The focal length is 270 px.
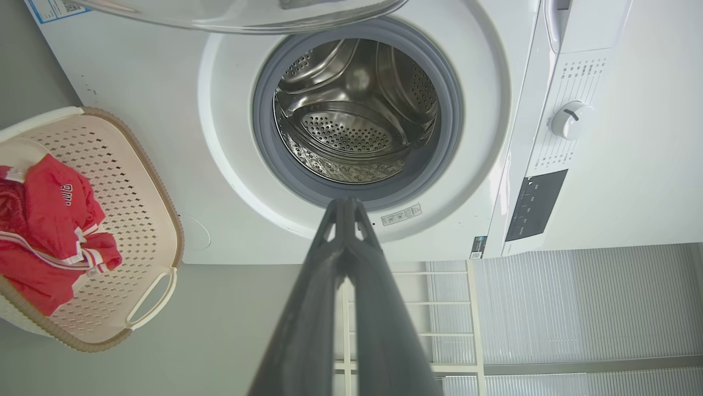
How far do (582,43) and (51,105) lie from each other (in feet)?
2.62

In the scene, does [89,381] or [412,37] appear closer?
[412,37]

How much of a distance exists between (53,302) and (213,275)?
18.44 inches

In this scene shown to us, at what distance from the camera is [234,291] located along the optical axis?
92.2 centimetres

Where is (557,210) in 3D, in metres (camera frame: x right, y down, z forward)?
(0.408, 0.039, 0.520)

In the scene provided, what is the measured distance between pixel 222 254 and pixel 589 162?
0.76 m

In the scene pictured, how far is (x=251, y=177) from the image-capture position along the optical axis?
20.27 inches

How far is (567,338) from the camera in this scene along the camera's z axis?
144.9 centimetres

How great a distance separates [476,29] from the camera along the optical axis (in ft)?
1.15

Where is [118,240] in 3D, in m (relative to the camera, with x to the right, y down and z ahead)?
(-0.424, 0.092, 0.489)

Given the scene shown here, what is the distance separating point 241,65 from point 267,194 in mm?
236

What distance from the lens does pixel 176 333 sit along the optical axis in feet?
2.16

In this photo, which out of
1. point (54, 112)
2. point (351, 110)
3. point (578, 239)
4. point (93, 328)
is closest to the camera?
point (54, 112)

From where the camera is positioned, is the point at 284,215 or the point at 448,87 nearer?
the point at 448,87

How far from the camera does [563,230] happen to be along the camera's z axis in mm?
555

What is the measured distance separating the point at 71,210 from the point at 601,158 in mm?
873

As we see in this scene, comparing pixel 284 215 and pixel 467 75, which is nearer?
pixel 467 75

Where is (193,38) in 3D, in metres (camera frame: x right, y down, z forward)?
(-0.216, -0.212, 0.369)

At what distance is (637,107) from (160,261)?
0.84 metres

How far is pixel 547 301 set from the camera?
4.805 feet

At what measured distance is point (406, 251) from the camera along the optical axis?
57.2 cm

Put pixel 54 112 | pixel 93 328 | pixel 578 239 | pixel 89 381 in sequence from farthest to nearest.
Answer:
pixel 578 239 > pixel 89 381 > pixel 93 328 > pixel 54 112

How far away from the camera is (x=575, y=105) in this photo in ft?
1.27
